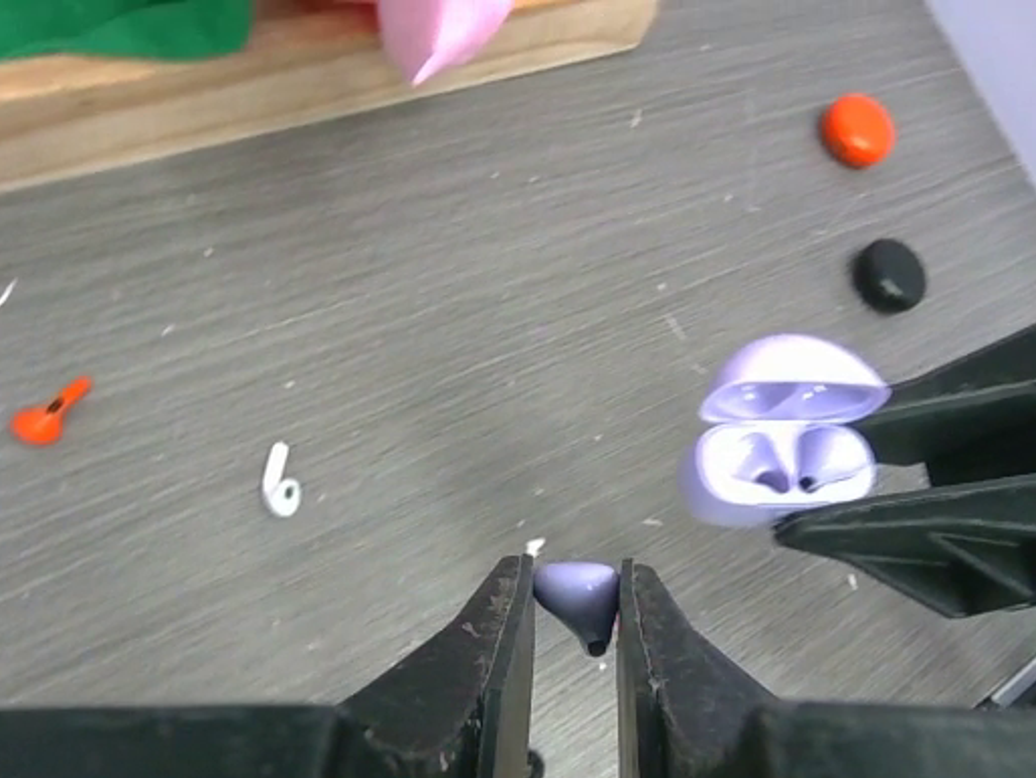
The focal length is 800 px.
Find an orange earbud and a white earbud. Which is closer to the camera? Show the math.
Orange earbud: at (39, 425), depth ≈ 29.6 cm
White earbud: at (281, 494), depth ≈ 32.7 cm
Compare the depths: 29.6 < 32.7
Answer: orange earbud
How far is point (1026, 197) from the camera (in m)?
0.604
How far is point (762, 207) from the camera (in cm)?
49.1
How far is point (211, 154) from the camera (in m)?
0.363
